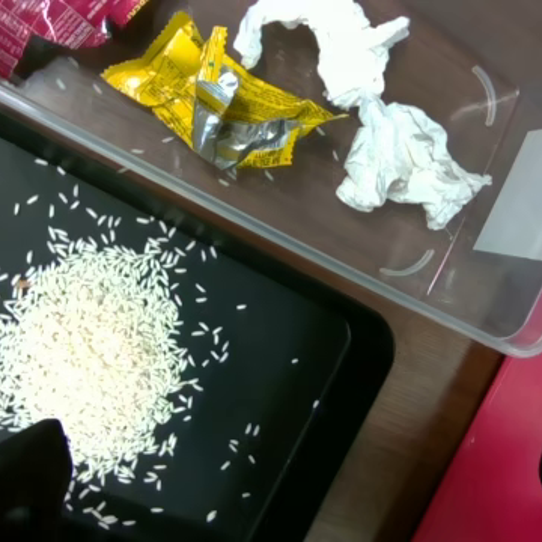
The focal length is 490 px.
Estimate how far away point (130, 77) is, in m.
0.243
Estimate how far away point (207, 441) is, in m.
0.278
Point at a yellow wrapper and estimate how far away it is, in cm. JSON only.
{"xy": [234, 115], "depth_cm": 24.0}
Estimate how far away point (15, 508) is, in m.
0.080
